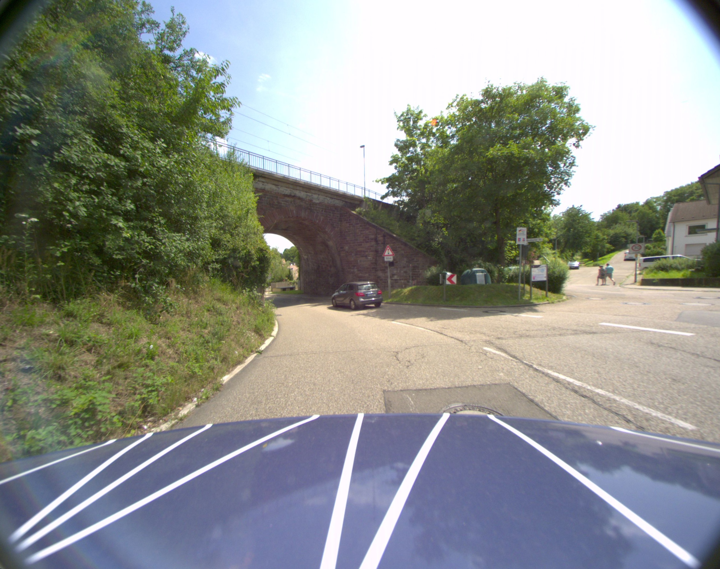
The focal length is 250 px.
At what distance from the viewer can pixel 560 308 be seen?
10652mm

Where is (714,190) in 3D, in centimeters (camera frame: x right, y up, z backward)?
(2772, 759, -1988)

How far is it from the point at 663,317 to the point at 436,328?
22.2ft

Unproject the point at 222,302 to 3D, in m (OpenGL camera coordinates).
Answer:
(-4.00, -0.43, -7.30)

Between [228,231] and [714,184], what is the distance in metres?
32.0

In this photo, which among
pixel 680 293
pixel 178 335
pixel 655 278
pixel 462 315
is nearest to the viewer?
pixel 178 335

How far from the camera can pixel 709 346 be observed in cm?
480

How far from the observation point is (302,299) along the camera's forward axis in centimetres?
2664

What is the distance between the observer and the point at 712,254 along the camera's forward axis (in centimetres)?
1519

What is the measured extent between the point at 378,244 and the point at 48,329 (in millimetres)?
19877

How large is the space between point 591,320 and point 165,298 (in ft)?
38.0

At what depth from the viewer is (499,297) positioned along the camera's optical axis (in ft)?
40.3

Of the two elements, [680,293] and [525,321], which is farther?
[680,293]

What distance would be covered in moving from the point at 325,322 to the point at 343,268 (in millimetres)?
12348

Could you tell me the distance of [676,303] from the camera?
10241 millimetres

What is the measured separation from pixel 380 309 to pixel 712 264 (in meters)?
20.3

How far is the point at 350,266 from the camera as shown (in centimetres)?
2299

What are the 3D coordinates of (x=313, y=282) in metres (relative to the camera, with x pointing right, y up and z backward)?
(-5.51, 0.53, -29.17)

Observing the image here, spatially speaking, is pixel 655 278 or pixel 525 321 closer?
pixel 525 321

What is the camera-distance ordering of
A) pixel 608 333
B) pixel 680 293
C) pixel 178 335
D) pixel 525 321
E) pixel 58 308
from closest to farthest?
pixel 58 308 < pixel 178 335 < pixel 608 333 < pixel 525 321 < pixel 680 293

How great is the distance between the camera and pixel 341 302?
606 inches

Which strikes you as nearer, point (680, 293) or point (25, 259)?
point (25, 259)

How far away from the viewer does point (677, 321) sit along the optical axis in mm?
7053
